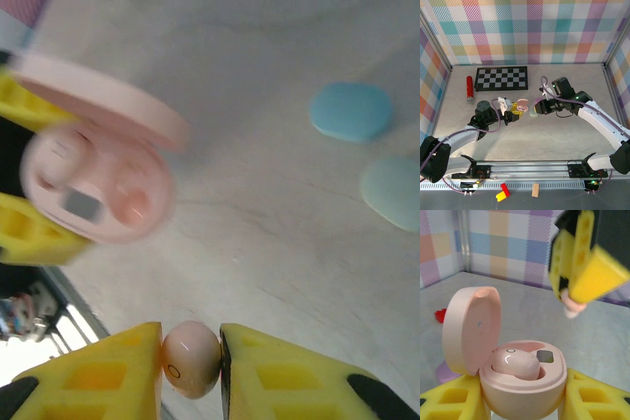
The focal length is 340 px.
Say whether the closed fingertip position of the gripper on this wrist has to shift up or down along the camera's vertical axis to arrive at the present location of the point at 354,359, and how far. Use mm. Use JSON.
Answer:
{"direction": "down", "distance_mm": 77}

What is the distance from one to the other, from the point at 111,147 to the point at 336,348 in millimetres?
237

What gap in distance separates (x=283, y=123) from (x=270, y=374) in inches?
10.89

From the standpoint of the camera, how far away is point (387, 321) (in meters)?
0.257

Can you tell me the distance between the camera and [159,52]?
405 millimetres

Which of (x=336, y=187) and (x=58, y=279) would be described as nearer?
(x=336, y=187)

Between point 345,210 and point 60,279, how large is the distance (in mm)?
350

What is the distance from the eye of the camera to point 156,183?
121 mm

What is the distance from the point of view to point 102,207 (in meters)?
0.121

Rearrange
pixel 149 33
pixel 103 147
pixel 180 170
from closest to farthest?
pixel 103 147 < pixel 180 170 < pixel 149 33

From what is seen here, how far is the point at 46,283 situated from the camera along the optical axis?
441 millimetres

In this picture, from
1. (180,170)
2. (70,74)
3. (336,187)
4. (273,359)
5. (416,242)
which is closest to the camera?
(273,359)

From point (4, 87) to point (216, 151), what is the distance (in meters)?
0.230

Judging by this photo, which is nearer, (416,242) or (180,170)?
(416,242)

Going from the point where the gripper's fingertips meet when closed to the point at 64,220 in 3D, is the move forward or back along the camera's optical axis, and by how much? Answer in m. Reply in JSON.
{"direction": "forward", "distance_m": 0.030}

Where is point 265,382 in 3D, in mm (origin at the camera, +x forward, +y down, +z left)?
(70, 35, -11)

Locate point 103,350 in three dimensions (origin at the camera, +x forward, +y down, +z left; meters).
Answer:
(0.072, 0.030, 0.023)

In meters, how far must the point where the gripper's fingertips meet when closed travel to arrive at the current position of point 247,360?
0.027

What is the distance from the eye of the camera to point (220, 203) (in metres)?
0.337

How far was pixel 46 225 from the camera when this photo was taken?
5.04 inches

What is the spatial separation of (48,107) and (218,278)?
232mm

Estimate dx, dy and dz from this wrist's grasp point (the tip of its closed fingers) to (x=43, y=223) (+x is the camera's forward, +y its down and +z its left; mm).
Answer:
(36, -30, 59)

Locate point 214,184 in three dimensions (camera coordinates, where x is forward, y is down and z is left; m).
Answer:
(0.344, -0.025, -0.003)

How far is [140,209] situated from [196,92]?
280mm

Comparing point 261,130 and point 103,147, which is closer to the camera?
point 103,147

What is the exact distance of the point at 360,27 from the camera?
296mm

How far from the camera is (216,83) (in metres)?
0.359
